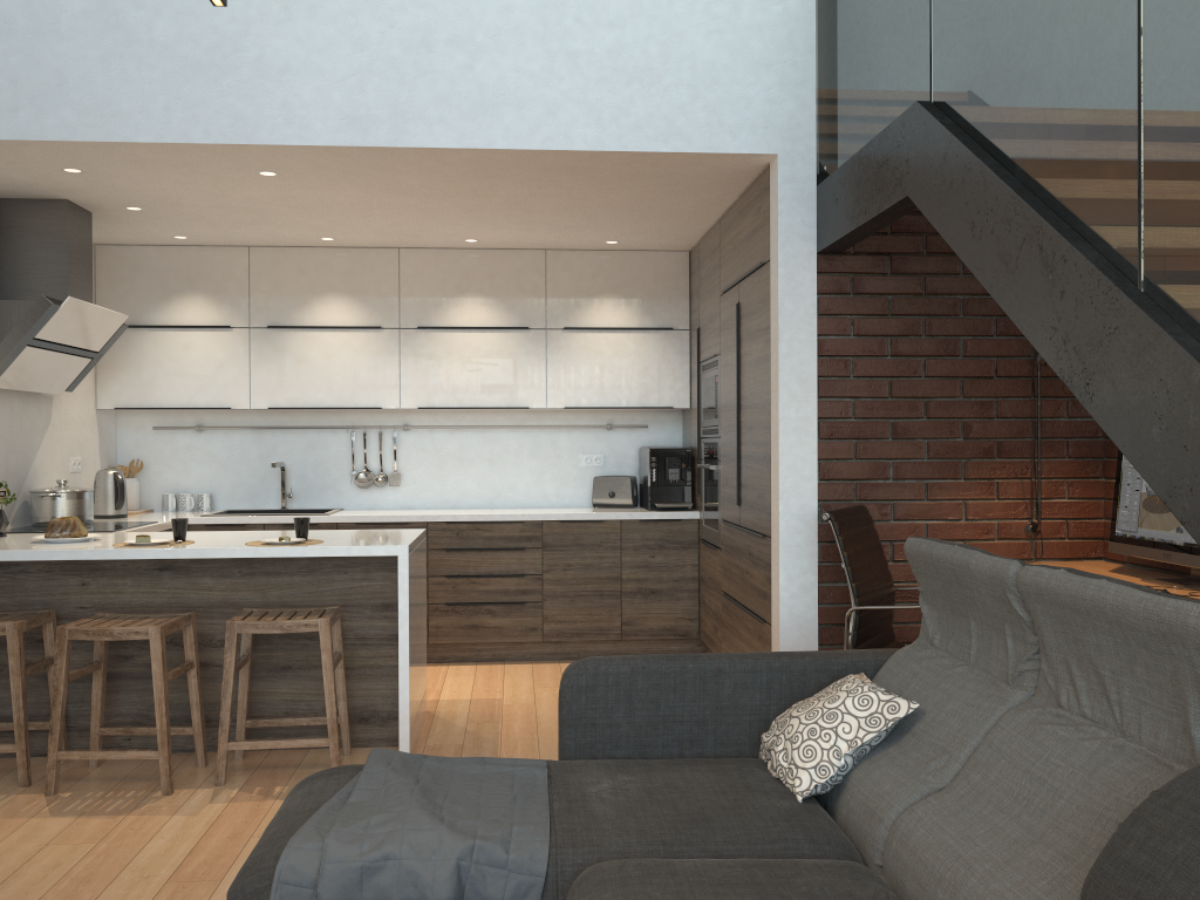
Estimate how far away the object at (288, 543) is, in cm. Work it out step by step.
Opposite edges: (245, 543), (322, 543)
Real size ≈ 31.2 cm
Size in pixels = 322 - 245 = 77 px
Focal length ≈ 1040 px
Distance from the camera = focal length · real size / size in pixels = 1040 · 31.2 / 77 = 421.4 cm
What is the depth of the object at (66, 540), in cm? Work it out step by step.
Opposite edges: (31, 540), (101, 538)
Real size ≈ 29.0 cm
Size in pixels = √((101 - 31)² + (540 - 538)²) = 70 px
Distance from the camera = focal length · real size / size in pixels = 1040 · 29.0 / 70 = 430.9 cm
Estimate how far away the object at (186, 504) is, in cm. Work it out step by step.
Opposite edges: (161, 503), (211, 503)
Real size ≈ 30.1 cm
Size in pixels = 211 - 161 = 50 px
Distance from the camera = focal length · real size / size in pixels = 1040 · 30.1 / 50 = 626.1 cm
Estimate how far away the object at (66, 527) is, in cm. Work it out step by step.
Opposite edges: (44, 533), (88, 532)
Real size ≈ 18.0 cm
Size in pixels = √((88 - 44)² + (533 - 532)²) = 44 px
Distance from the camera = focal length · real size / size in pixels = 1040 · 18.0 / 44 = 425.5 cm
